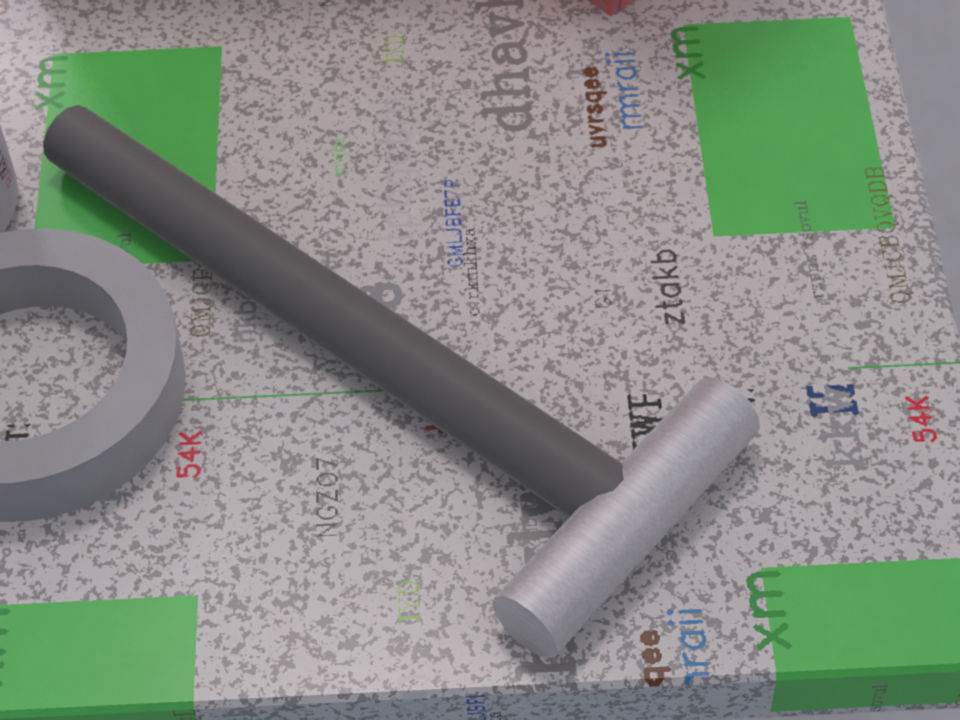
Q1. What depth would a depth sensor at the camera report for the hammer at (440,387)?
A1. Roughly 27.5 inches from the viewpoint.

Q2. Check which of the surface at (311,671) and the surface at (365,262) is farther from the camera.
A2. The surface at (365,262), by depth.

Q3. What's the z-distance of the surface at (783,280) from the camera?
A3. 29.7 inches, roughly.

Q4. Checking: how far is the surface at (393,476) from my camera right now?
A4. The camera is 27.8 inches from the surface at (393,476).

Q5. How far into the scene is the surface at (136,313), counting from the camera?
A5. Looks like 28.4 inches.

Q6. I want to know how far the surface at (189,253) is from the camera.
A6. I'd estimate 29.6 inches.

